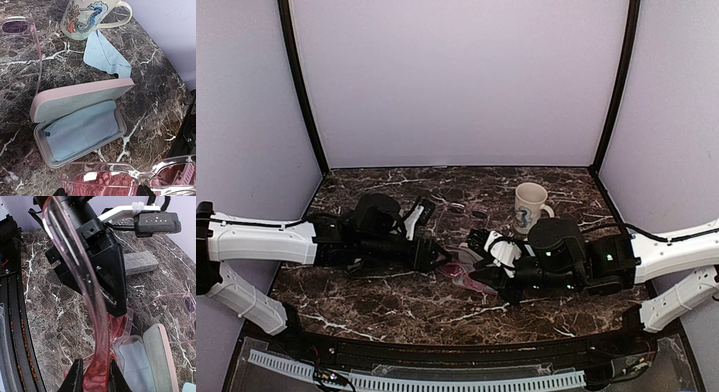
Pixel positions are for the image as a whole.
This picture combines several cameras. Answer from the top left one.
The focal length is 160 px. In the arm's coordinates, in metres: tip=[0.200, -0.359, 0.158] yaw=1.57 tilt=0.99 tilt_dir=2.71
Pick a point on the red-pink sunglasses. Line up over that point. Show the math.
Red-pink sunglasses: pixel (133, 181)
Spot straight below the gripper: (92, 193)
Gap right in the picture ≈ 0.032 m
Gap up in the picture ≈ 0.007 m
Picture right, in the arm's axes = (cos(yaw), sin(yaw)) = (cos(1.57), sin(1.57)) = (0.001, 1.000)
Picture up, in the arm's axes = (-sin(yaw), cos(yaw)) = (-1.000, 0.001)
Move = gap right × picture right + gap up × picture up = 0.032 × (0.001, 1.000) + 0.007 × (-1.000, 0.001) = (-0.007, 0.032) m
Goal = tip + move = (0.200, -0.359) + (-0.007, 0.032) = (0.193, -0.327) m
Length of the move = √((-0.007)² + 0.032²) = 0.033 m
Lined up already (within 0.02 m)? 0.033 ≥ 0.02, so no
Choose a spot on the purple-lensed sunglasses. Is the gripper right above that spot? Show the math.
Purple-lensed sunglasses: pixel (16, 27)
Spot straight below the gripper: (92, 193)
Gap right in the picture ≈ -0.114 m
Gap up in the picture ≈ 0.276 m
Picture right, in the arm's axes = (cos(yaw), sin(yaw)) = (cos(1.57), sin(1.57)) = (0.001, 1.000)
Picture up, in the arm's axes = (-sin(yaw), cos(yaw)) = (-1.000, 0.001)
Move = gap right × picture right + gap up × picture up = -0.114 × (0.001, 1.000) + 0.276 × (-1.000, 0.001) = (-0.276, -0.114) m
Goal = tip + move = (0.200, -0.359) + (-0.276, -0.114) = (-0.076, -0.473) m
Length of the move = √((-0.276)² + (-0.114)²) = 0.299 m
Lined up (within 0.02 m)? 0.299 ≥ 0.02, so no
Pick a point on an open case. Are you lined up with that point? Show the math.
Open case: pixel (81, 124)
Spot straight below the gripper: (92, 193)
Gap right in the picture ≈ 0.042 m (as if seen from straight overhead; perspective puts the point's pixel left of the landing spot)
Gap up in the picture ≈ 0.098 m
Picture right, in the arm's axes = (cos(yaw), sin(yaw)) = (cos(1.57), sin(1.57)) = (0.001, 1.000)
Picture up, in the arm's axes = (-sin(yaw), cos(yaw)) = (-1.000, 0.001)
Move = gap right × picture right + gap up × picture up = 0.042 × (0.001, 1.000) + 0.098 × (-1.000, 0.001) = (-0.098, 0.042) m
Goal = tip + move = (0.200, -0.359) + (-0.098, 0.042) = (0.102, -0.317) m
Length of the move = √((-0.098)² + 0.042²) = 0.107 m
Lined up (within 0.02 m)? 0.107 ≥ 0.02, so no
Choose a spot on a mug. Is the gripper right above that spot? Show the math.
Mug: pixel (90, 17)
Spot straight below the gripper: (92, 193)
Gap right in the picture ≈ 0.018 m
Gap up in the picture ≈ 0.289 m
Picture right, in the arm's axes = (cos(yaw), sin(yaw)) = (cos(1.57), sin(1.57)) = (0.001, 1.000)
Picture up, in the arm's axes = (-sin(yaw), cos(yaw)) = (-1.000, 0.001)
Move = gap right × picture right + gap up × picture up = 0.018 × (0.001, 1.000) + 0.289 × (-1.000, 0.001) = (-0.289, 0.018) m
Goal = tip + move = (0.200, -0.359) + (-0.289, 0.018) = (-0.089, -0.341) m
Length of the move = √((-0.289)² + 0.018²) = 0.290 m
Lined up (within 0.02 m)? 0.290 ≥ 0.02, so no
